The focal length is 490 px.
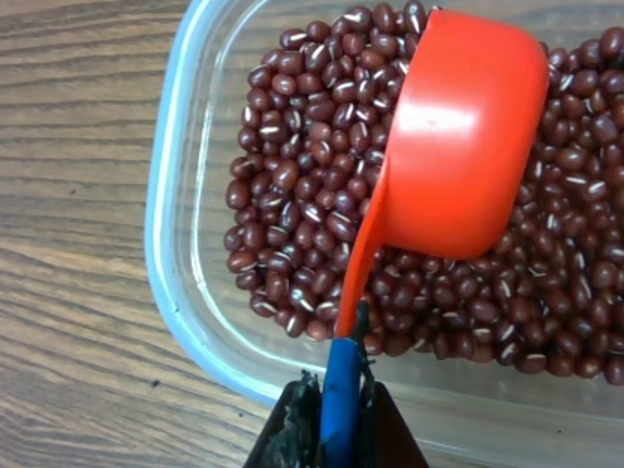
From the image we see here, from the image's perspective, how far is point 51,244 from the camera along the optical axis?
8.68 inches

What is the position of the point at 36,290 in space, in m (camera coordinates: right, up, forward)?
(-0.119, -0.025, 0.221)

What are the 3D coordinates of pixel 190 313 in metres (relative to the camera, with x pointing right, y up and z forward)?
(-0.028, -0.018, 0.114)

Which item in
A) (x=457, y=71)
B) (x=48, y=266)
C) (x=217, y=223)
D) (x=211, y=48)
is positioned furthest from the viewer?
(x=48, y=266)

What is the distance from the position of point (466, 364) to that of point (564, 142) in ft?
0.261

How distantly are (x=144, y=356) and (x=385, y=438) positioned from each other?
0.155 metres

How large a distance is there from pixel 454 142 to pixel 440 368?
9.6cm

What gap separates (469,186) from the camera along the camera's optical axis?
3.88 inches

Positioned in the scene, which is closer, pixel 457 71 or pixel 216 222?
pixel 457 71

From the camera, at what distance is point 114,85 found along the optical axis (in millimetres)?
218

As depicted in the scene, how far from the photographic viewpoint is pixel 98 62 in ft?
0.726

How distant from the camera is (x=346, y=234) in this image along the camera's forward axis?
0.127 metres

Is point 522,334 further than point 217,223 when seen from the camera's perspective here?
No

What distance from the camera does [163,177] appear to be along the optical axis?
4.68 inches

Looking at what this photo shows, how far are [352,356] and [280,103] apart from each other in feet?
0.282

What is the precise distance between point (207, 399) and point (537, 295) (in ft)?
0.425

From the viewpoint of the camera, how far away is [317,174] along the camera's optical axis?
13.6cm

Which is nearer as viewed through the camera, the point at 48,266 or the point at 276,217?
the point at 276,217

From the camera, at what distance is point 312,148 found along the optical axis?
0.448 ft

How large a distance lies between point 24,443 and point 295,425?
0.643 feet

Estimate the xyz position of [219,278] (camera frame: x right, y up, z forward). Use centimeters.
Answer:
(-3.5, -1.7, 19.1)

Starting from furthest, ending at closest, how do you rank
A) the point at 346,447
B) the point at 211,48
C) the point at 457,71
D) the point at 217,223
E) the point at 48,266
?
1. the point at 48,266
2. the point at 217,223
3. the point at 211,48
4. the point at 457,71
5. the point at 346,447

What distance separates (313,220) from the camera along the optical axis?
133 millimetres
